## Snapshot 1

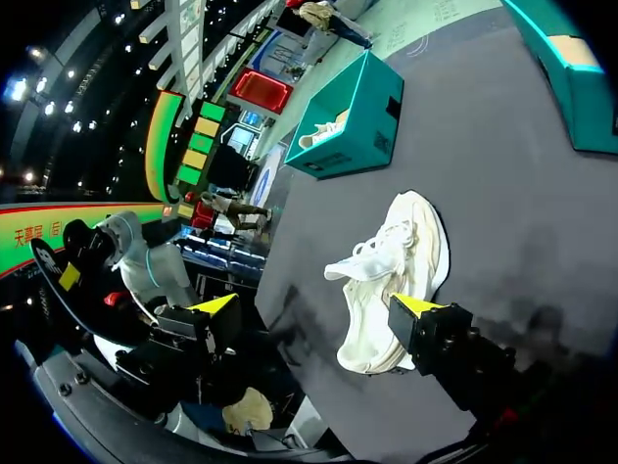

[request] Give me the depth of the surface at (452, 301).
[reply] 22.8 cm
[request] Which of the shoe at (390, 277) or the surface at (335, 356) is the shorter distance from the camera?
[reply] The shoe at (390, 277)
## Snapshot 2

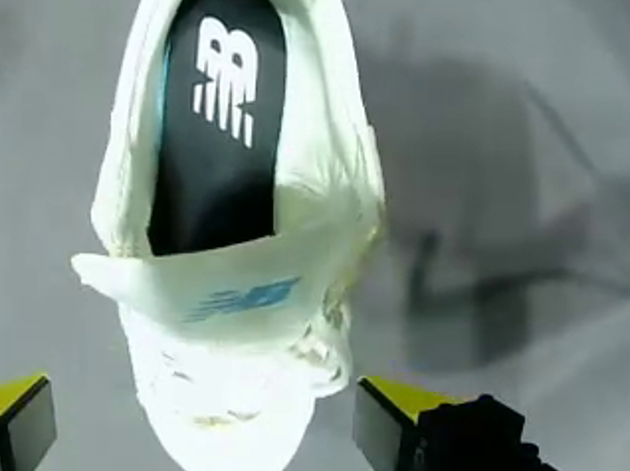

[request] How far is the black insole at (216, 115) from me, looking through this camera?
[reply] 18.4 cm
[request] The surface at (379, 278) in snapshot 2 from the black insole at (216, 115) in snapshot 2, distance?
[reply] 13.3 cm
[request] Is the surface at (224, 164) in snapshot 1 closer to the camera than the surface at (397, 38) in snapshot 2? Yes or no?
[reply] No
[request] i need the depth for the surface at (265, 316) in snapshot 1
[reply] 80.9 cm
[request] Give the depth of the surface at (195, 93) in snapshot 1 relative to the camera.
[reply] 626.2 cm
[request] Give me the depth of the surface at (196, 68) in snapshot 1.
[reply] 542.6 cm
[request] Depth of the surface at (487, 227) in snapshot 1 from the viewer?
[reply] 20.9 cm
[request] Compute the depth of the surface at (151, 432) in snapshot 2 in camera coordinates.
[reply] 24.4 cm
